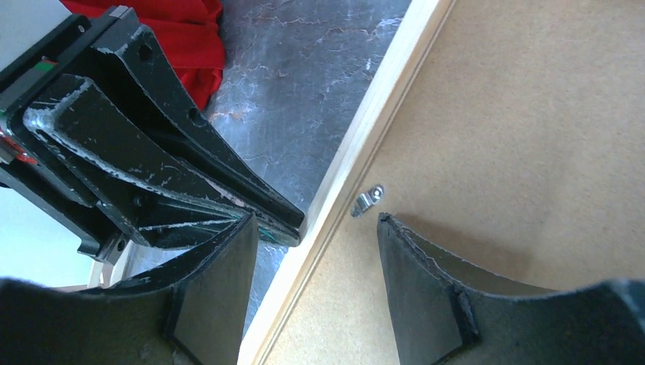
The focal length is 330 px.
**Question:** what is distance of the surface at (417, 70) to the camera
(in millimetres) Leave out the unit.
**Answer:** 153

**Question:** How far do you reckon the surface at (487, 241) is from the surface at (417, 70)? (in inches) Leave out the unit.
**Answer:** 3.3

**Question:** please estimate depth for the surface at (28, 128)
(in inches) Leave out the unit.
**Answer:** 3.9

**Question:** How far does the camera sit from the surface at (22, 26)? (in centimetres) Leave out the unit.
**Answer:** 11.8

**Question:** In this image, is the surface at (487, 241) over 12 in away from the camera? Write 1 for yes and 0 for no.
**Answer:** 0

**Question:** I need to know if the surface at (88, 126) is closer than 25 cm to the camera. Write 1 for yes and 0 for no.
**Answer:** 1

